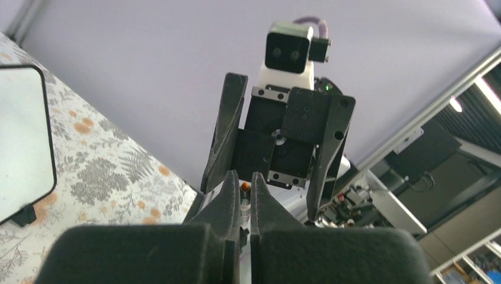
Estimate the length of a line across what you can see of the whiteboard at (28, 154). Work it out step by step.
Actual span ≈ 20.3 cm
Edges: (28, 67), (28, 203)
Apparent span = 203 − 67 = 136 px
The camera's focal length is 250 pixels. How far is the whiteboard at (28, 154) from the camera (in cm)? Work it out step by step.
Depth = focal length × actual span ÷ apparent span = 250 × 20.3 ÷ 136 = 37.3 cm
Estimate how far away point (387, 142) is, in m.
0.80
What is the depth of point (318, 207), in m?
0.17
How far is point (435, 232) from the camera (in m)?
4.08
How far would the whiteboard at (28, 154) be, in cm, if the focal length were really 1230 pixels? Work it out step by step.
Depth = focal length × actual span ÷ apparent span = 1230 × 20.3 ÷ 136 = 183.6 cm
